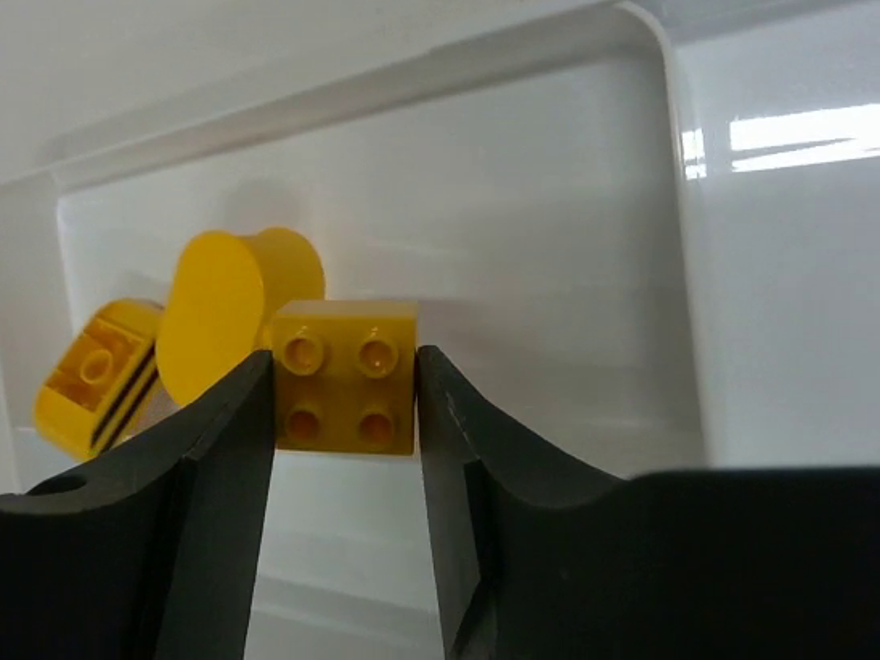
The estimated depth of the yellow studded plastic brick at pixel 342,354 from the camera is 138 millimeters.
